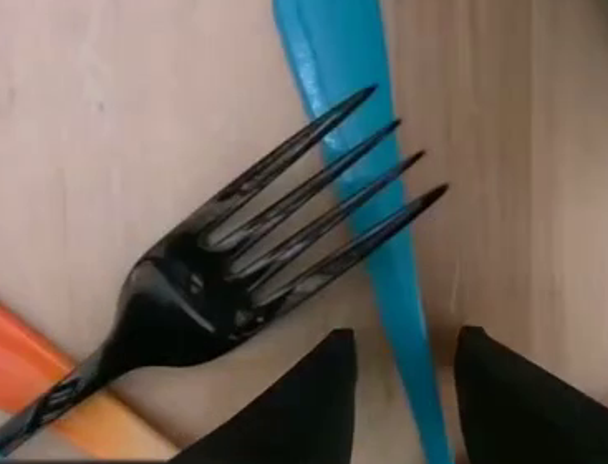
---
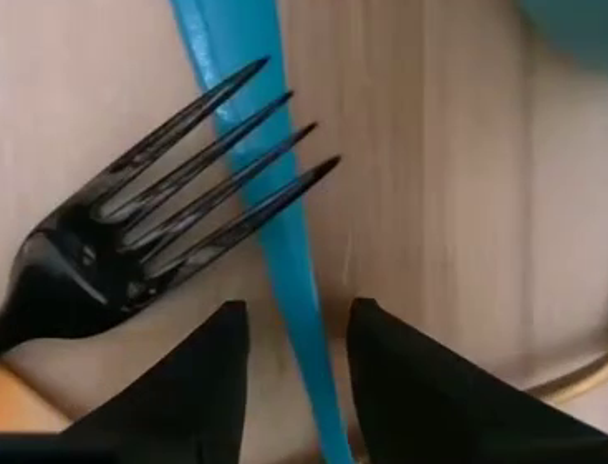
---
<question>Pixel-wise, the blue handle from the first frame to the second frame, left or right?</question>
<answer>left</answer>
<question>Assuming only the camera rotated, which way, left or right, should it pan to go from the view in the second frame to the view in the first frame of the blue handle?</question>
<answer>left</answer>
